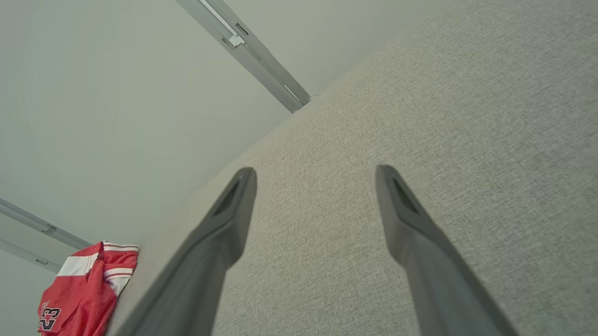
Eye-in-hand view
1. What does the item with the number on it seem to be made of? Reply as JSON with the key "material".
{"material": "fabric"}
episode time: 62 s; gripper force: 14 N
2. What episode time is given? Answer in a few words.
62 seconds
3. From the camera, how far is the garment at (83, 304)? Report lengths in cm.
~47.7 cm
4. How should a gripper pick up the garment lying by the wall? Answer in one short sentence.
Pinch a raised fold of the fabric and lift it gently.
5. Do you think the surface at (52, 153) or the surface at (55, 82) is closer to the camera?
the surface at (55, 82)
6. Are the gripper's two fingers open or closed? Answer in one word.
Open
